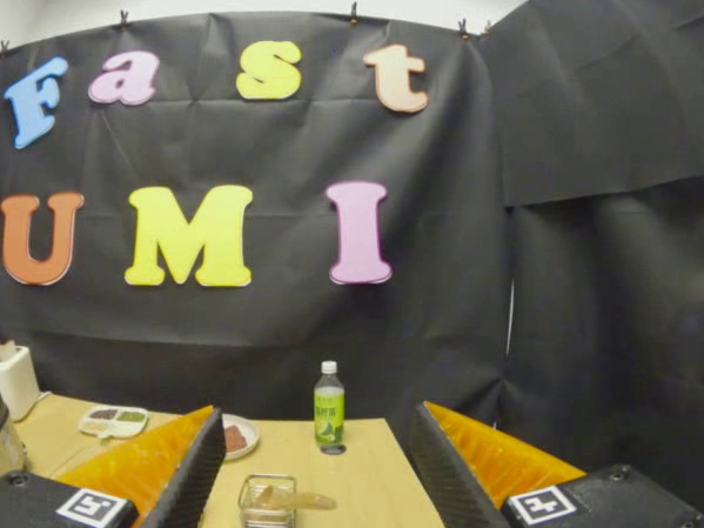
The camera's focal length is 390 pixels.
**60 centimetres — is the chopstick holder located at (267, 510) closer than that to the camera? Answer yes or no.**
Yes

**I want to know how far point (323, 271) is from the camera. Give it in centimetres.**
Roughly 97.1 centimetres from the viewpoint.

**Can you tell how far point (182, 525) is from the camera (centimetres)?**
Its depth is about 7.5 centimetres.

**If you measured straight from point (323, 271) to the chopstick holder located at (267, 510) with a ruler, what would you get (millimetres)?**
About 677 millimetres, straight-line.

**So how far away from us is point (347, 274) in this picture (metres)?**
It's 0.969 metres away.

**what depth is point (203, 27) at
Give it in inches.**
36.7 inches.

